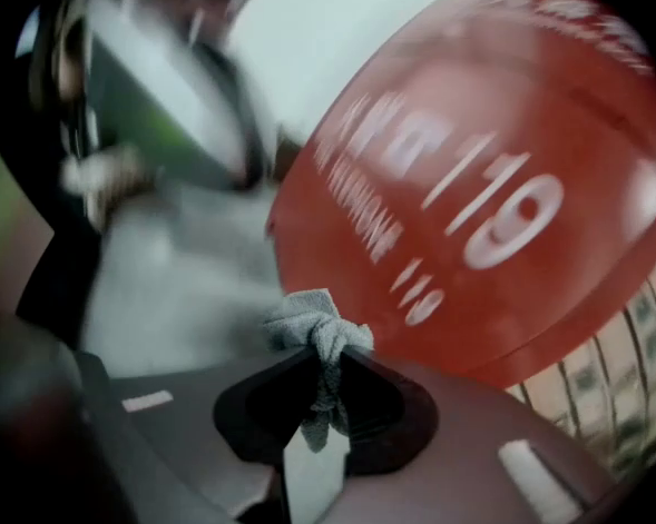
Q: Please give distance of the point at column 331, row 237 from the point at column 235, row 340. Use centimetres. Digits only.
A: 17.1
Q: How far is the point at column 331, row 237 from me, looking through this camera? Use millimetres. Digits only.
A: 167
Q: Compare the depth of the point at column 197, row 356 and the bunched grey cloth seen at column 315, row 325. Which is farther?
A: point at column 197, row 356
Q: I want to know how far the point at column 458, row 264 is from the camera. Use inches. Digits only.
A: 3.0
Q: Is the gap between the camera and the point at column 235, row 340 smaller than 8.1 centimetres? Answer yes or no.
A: No.
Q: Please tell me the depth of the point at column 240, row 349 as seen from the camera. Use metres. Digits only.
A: 0.180
